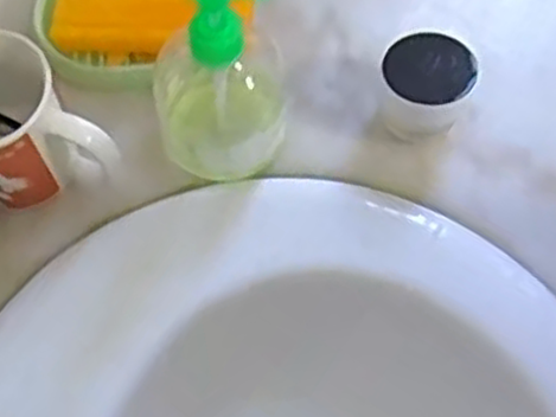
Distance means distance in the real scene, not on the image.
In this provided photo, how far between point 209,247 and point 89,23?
179 millimetres

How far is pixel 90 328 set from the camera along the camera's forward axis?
0.533 m

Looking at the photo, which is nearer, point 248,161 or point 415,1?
point 248,161

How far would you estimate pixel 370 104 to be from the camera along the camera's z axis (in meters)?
0.606

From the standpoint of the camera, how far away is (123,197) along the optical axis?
58.2 centimetres

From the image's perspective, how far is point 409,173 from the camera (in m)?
0.578

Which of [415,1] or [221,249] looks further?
[415,1]

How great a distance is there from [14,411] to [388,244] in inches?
9.87

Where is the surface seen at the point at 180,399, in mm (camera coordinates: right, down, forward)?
(-62, 119, 549)

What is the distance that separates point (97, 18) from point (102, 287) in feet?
0.612

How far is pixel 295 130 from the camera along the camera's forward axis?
0.593 m

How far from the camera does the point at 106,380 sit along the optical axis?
53.7cm

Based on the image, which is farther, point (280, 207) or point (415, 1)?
point (415, 1)

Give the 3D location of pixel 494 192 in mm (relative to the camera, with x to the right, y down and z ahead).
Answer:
(141, -11, 577)

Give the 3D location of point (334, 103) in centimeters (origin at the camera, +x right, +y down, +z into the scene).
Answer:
(4.0, -7.5, 61.0)

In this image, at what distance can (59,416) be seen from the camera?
20.78 inches

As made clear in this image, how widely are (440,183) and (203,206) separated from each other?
0.157 meters

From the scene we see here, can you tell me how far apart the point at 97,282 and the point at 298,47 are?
0.222 metres

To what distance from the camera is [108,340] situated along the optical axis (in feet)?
1.759

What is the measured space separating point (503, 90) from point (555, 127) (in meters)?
0.042

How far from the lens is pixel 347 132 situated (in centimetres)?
59.7
